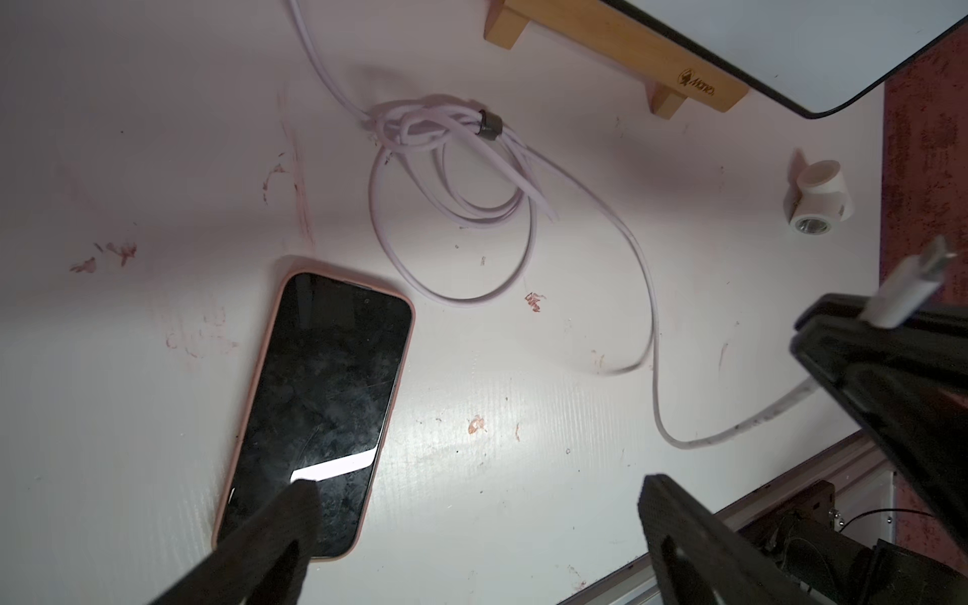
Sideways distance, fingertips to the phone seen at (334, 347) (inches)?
Left 3.2 inches
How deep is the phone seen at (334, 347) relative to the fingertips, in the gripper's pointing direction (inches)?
Approx. 3.8 inches
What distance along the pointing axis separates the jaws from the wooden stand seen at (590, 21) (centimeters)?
Approx. 17.9 centimeters
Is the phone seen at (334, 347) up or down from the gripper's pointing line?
Down
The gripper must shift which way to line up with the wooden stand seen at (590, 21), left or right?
Right
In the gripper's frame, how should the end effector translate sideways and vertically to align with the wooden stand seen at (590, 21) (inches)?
Right 2.5 inches, up 5.3 inches
